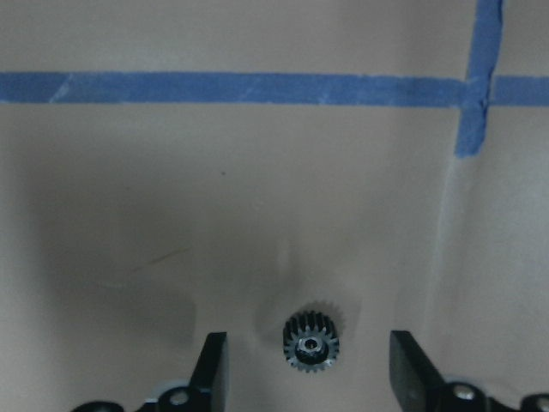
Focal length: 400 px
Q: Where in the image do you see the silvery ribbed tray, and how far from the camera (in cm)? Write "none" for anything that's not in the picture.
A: none
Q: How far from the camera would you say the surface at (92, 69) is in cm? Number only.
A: 13.0
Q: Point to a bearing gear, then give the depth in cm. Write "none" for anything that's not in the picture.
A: (310, 344), 16.1 centimetres
